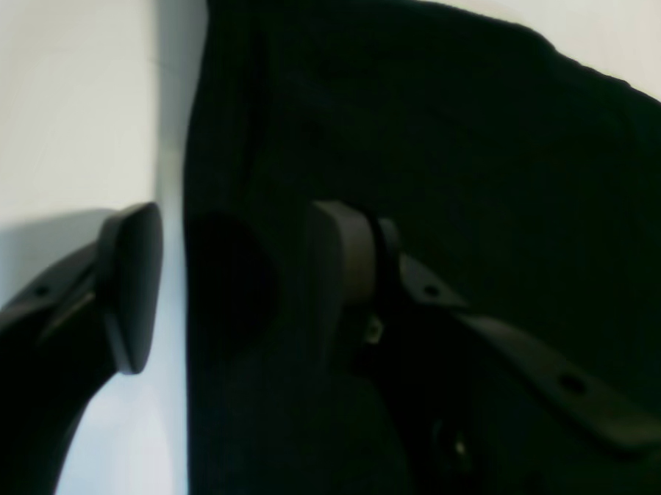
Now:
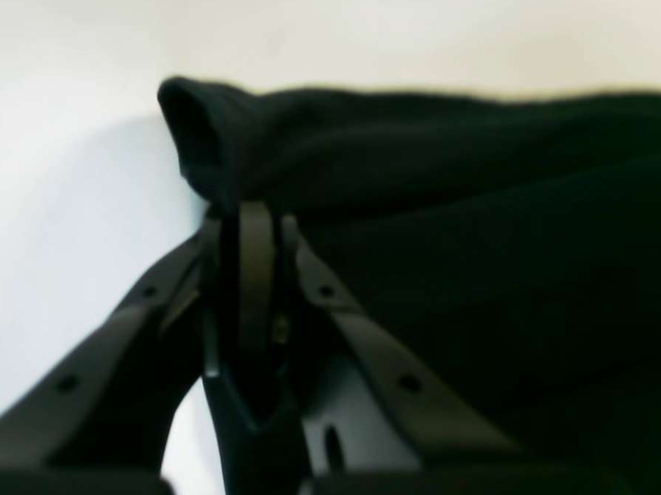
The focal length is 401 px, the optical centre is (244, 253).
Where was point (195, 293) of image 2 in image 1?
on the gripper
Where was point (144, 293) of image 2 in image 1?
on the gripper
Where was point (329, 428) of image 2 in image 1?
on the gripper
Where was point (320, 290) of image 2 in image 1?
on the gripper
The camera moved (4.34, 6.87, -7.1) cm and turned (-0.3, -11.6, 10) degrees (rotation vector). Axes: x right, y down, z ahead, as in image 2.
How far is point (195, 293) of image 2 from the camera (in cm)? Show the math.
In image 1: it moves with the camera, so can't triangulate
Depth by eye: about 8.9 cm
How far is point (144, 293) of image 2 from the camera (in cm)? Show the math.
In image 1: it moves with the camera, so can't triangulate
Depth by eye: about 8.8 cm
